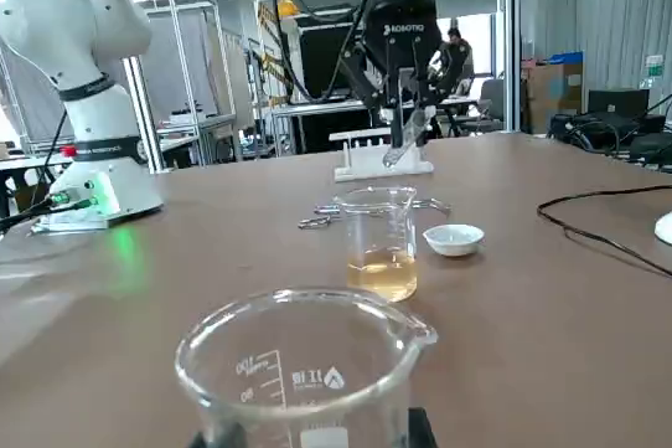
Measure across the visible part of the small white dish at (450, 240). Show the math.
Physical size ≈ 5.9 cm
Edges: (427, 240), (480, 240)
Apparent size = 480 − 427 = 53 px
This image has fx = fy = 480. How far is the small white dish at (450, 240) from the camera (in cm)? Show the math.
Distance from the camera = focal length × physical size / apparent size = 480 × 5.9 / 53 = 53.4 cm
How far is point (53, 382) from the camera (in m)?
0.383
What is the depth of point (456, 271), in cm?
51.4
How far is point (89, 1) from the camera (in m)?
0.765
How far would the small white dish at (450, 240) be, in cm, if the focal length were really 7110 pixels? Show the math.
Distance from the camera = focal length × physical size / apparent size = 7110 × 5.9 / 53 = 791.5 cm
